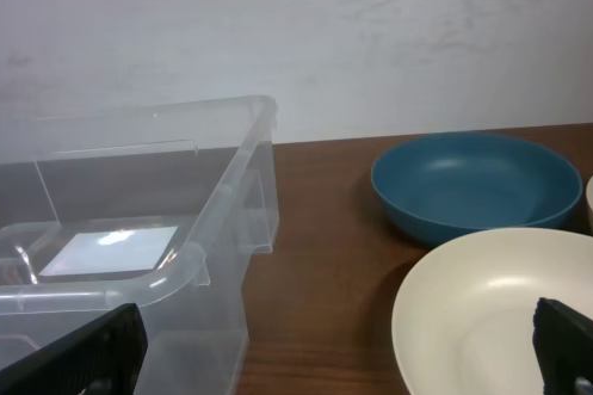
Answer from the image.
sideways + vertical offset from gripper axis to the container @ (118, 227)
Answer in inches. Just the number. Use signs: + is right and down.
(-9.9, 6.6)
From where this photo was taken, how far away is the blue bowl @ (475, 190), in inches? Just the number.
17.9
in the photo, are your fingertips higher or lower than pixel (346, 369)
higher
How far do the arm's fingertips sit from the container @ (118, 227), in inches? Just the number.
17.3
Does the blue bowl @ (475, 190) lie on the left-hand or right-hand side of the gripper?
right
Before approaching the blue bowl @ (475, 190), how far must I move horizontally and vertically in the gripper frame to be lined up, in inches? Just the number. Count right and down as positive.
(6.7, 5.0)
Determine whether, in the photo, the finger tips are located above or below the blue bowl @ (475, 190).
below
